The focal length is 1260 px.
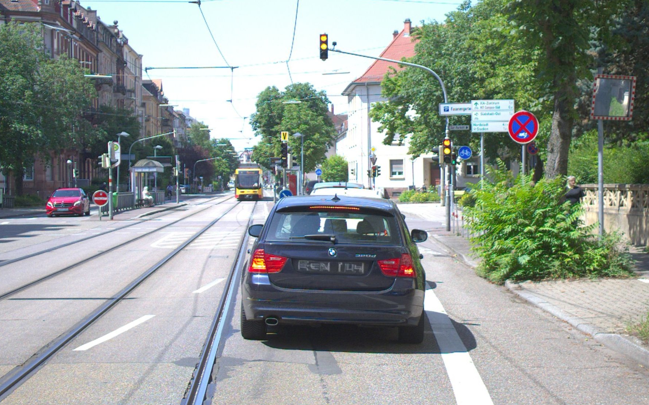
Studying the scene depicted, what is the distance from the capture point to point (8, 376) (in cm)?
1007

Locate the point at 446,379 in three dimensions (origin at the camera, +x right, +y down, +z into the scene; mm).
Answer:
(987, 1424, 10159)

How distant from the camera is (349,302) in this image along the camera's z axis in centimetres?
1120

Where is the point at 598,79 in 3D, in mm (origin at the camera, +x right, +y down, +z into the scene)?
(4761, -2130, 21833)

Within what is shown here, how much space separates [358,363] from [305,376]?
88cm

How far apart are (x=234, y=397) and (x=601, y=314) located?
308 inches

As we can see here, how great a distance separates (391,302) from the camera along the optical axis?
11249 mm

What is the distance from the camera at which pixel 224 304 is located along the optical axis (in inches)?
636

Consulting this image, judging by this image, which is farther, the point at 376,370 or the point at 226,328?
the point at 226,328

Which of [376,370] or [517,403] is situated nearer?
[517,403]

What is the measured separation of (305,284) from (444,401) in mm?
2629

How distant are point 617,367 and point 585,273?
8.99m

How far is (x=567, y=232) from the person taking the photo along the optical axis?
2041 centimetres

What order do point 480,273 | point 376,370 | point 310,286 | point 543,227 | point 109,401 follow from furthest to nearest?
point 480,273, point 543,227, point 310,286, point 376,370, point 109,401

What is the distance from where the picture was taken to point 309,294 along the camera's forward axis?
11.2 metres

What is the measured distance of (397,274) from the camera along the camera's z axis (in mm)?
11301

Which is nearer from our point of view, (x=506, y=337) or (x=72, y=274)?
(x=506, y=337)

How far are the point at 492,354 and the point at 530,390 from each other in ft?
7.11

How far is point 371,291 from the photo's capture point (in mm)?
11286

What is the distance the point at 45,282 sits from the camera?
19.9 meters

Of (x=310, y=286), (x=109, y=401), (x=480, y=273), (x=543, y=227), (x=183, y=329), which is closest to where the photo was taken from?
(x=109, y=401)

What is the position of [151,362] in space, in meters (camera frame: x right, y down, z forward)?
(-1.48, 1.36, 10.79)

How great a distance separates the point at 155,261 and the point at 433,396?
645 inches
